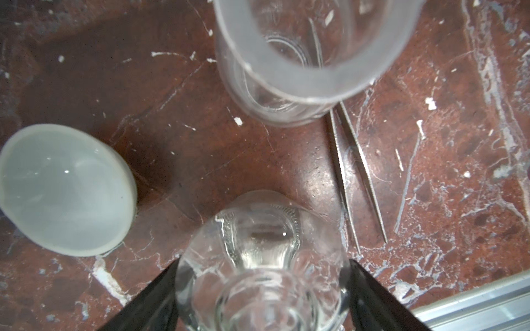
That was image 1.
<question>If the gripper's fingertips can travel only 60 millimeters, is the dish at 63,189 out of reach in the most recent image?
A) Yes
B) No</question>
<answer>A</answer>
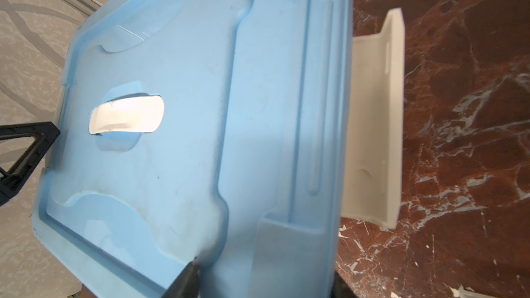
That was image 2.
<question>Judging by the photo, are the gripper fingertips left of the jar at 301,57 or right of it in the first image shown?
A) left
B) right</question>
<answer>A</answer>
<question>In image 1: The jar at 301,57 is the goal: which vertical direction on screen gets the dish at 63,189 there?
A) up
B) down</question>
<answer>A</answer>
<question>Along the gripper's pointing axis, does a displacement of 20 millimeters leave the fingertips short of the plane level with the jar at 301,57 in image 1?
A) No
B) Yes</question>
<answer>B</answer>
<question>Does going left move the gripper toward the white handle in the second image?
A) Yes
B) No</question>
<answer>A</answer>
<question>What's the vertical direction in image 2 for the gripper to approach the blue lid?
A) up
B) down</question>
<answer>A</answer>
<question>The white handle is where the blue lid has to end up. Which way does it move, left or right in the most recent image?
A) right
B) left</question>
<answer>B</answer>
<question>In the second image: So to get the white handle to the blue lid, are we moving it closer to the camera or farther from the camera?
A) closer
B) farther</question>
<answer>A</answer>
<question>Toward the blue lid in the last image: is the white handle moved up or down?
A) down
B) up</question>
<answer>A</answer>
